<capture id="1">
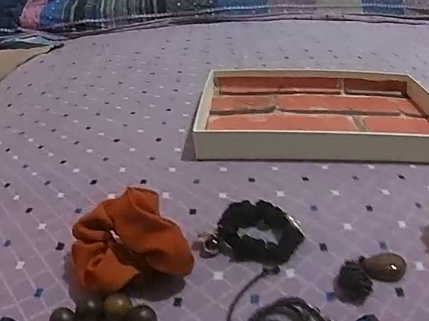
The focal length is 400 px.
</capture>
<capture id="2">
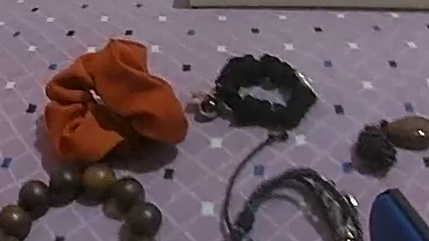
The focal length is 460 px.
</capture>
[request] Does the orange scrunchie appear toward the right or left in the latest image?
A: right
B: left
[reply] B
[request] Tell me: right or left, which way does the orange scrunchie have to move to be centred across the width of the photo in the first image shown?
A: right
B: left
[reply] A
